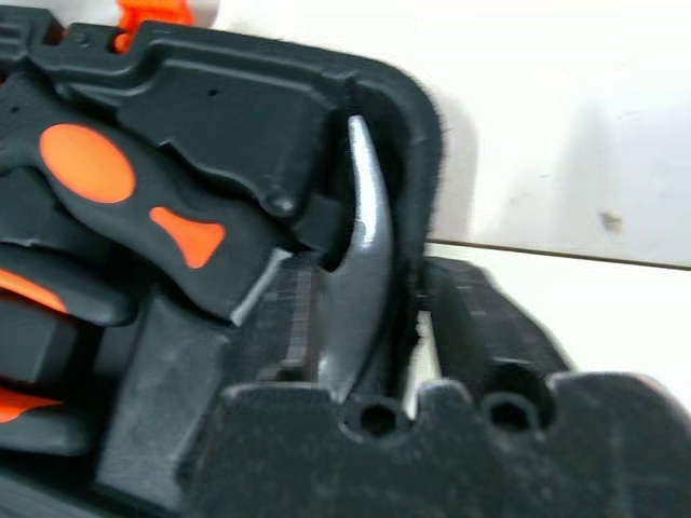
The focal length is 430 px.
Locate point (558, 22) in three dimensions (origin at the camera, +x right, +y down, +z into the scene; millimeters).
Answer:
(83, -88, 159)

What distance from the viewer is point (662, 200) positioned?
5.48 inches

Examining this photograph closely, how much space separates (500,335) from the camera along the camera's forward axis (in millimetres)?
73

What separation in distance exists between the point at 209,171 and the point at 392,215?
0.202 ft

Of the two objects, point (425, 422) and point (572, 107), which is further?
point (572, 107)

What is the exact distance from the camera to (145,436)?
0.137m

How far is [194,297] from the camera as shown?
0.129m

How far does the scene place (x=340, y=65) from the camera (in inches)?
5.41

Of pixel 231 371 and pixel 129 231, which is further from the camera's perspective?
pixel 129 231

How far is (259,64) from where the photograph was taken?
0.471ft

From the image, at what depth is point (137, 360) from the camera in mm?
141

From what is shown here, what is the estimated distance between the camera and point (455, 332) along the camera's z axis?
8.3cm

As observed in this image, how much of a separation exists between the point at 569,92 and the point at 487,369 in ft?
0.424

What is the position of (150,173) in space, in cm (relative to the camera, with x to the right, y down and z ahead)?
(-6.1, -2.7, 13.8)

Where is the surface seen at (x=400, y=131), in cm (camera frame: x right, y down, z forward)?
(1.9, -3.9, 13.3)

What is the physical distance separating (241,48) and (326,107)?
0.118ft

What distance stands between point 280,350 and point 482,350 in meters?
0.034

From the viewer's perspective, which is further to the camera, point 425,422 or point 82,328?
point 82,328

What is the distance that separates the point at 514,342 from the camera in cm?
7.2

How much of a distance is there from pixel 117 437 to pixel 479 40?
0.626 feet

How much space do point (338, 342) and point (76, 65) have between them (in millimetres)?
138
